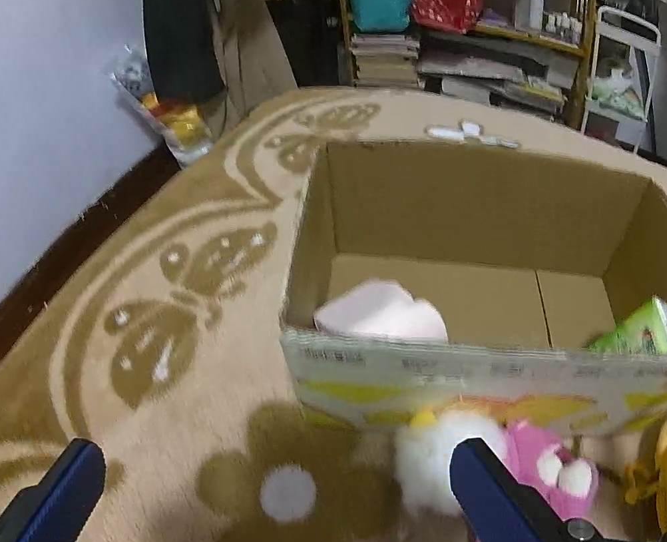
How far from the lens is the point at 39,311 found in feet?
3.058

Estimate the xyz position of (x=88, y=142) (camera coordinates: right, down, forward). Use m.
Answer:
(-0.683, -0.396, 0.992)

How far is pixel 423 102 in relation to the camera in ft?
1.792

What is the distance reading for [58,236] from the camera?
0.987 m

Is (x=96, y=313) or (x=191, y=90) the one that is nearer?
(x=96, y=313)

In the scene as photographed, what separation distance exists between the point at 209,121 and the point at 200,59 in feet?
0.666

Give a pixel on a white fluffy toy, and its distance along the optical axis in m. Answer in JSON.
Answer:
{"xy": [424, 461], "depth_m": 0.174}

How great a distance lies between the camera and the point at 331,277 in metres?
0.313

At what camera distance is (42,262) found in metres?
0.933

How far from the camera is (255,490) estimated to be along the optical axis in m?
0.211

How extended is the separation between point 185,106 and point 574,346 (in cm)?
111.7

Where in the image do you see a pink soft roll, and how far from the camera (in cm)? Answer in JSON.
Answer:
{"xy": [384, 311], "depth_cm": 20.8}

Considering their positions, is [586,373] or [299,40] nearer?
[586,373]

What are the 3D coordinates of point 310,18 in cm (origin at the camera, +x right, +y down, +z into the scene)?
(-4.2, -77.1, 108.1)

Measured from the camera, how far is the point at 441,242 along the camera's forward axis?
11.97 inches

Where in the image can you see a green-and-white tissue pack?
(640, 331)

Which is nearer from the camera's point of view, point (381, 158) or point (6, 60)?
point (381, 158)

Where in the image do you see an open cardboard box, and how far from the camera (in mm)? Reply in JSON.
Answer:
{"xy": [496, 201], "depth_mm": 267}

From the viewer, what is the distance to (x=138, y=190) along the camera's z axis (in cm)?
120.9

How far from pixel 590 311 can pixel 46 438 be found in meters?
0.438

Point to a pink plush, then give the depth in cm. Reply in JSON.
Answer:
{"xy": [557, 468], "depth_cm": 16.9}

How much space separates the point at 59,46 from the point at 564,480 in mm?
1255
